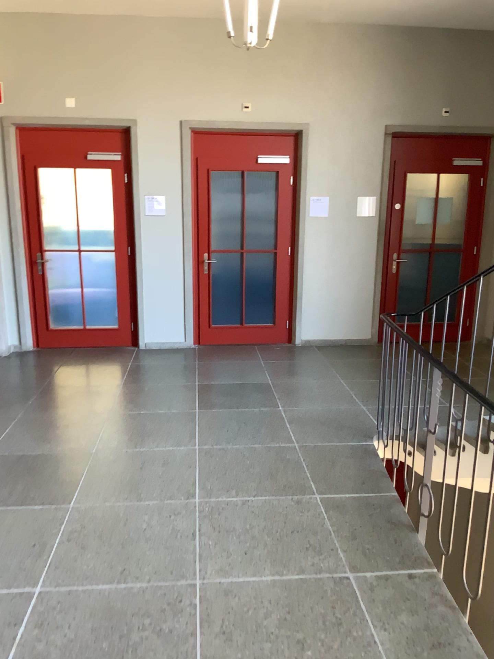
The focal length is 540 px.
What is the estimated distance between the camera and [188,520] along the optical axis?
2855mm

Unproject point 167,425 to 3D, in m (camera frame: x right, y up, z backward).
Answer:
(-0.59, -0.77, -4.09)

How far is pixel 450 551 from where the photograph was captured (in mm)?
2367

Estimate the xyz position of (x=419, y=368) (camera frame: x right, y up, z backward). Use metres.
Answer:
(0.96, -0.25, -3.02)

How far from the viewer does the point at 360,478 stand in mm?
3289

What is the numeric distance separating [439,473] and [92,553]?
1.66 meters

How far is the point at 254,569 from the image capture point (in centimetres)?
248

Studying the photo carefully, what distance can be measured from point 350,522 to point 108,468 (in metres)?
1.52

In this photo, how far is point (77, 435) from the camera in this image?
388 centimetres

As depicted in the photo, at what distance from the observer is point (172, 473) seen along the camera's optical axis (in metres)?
3.35

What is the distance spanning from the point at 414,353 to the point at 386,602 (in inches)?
52.5

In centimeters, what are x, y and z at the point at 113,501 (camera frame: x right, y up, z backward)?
(-74, -100, -302)

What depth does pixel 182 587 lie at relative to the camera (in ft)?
7.73

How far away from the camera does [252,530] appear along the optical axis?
2773 mm

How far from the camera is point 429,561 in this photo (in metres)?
2.55

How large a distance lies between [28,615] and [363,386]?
3446 mm

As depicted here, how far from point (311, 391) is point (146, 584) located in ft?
8.92
